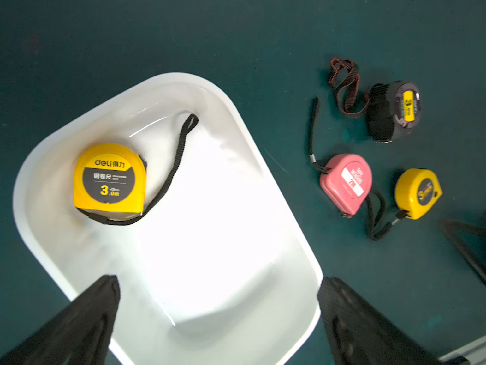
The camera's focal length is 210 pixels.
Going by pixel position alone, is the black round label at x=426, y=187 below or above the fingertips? above
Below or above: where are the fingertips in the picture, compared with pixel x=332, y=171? below
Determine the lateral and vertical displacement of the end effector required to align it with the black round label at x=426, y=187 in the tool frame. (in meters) right: 0.269 m / down: 0.056 m
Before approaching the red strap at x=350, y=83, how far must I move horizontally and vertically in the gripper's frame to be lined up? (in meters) right: 0.157 m / up: 0.059 m
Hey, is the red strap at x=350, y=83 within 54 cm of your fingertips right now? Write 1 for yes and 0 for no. 1
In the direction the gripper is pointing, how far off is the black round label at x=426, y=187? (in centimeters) 17.4 cm
